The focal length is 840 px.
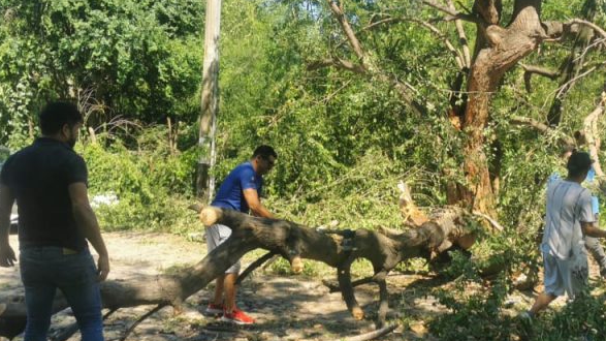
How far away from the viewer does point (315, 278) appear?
35.3 ft

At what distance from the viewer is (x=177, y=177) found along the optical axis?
16.4m

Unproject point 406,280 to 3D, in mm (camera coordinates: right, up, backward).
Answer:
(1323, -1408, -10645)

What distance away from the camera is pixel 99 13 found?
1914 centimetres

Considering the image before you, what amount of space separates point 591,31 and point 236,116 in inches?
263

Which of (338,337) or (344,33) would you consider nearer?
(338,337)

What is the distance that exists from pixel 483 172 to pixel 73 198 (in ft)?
22.2

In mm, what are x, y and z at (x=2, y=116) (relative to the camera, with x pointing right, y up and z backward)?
(-7060, 1257, -20399)

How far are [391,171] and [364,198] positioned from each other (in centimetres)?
59

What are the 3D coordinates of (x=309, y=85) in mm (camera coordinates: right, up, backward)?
(100, 1283, -12823)

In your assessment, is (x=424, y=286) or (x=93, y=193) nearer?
(x=424, y=286)

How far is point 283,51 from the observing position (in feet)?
41.1

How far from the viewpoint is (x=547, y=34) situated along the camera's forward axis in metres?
10.5

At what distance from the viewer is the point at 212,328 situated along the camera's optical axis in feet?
25.4

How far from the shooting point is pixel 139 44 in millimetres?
19397

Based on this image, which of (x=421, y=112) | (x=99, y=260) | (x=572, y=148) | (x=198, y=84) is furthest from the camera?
(x=198, y=84)

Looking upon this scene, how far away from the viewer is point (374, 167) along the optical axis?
444 inches

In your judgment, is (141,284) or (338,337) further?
(338,337)

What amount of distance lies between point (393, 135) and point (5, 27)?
11.3 m

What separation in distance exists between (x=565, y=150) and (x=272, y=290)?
377cm

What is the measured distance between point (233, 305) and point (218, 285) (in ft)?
1.08

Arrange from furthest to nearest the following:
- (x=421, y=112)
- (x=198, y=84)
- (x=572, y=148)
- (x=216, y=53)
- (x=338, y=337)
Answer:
(x=198, y=84), (x=216, y=53), (x=421, y=112), (x=572, y=148), (x=338, y=337)

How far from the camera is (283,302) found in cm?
935
